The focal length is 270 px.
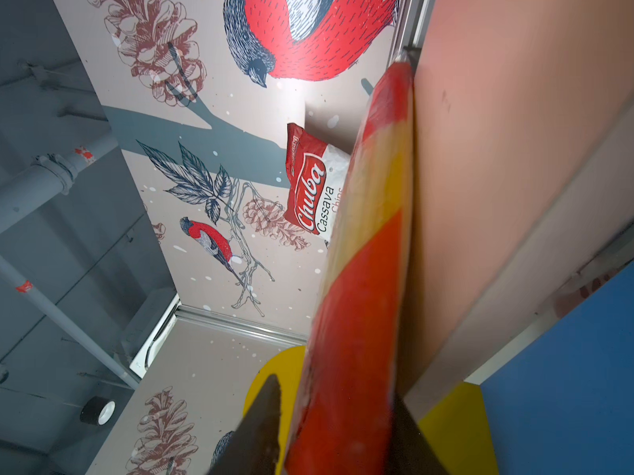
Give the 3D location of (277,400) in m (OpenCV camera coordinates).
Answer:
(-0.013, 0.050, 0.088)

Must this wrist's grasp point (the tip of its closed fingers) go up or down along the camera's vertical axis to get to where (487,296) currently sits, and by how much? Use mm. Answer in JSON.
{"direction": "up", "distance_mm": 37}

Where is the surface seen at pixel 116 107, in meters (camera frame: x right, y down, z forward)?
(-0.377, -0.229, 0.514)

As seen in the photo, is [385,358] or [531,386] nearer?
[385,358]

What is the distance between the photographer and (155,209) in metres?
0.674

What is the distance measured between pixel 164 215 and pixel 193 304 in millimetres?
357

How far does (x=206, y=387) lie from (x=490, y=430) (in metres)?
0.723

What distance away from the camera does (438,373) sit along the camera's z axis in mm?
78

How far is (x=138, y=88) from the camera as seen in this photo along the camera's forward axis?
47.9cm

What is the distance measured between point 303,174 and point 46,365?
336.6 cm

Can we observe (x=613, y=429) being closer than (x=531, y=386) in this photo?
Yes

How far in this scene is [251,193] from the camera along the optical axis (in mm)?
581

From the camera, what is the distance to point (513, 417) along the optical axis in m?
0.385

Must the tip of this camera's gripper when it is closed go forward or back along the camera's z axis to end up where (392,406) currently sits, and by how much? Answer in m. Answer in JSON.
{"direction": "back", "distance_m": 0.020}

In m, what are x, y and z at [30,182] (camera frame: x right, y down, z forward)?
(-1.474, -0.268, 1.428)

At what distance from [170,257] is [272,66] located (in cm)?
59.6

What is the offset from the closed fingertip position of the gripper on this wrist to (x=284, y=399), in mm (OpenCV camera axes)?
(-53, 195, 340)

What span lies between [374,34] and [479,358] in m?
0.397

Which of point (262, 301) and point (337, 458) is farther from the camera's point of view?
point (262, 301)

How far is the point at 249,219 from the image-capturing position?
63.0 cm

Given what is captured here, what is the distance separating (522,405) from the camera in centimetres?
37.3

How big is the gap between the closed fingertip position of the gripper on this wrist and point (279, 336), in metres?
0.857

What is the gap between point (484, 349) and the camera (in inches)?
2.65

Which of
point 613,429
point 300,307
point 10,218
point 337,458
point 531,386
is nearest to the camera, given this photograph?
point 337,458

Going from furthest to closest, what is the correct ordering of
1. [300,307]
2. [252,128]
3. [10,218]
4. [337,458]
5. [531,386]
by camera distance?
[10,218], [300,307], [252,128], [531,386], [337,458]

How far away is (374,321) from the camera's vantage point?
7.5 cm

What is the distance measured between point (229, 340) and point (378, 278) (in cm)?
92.2
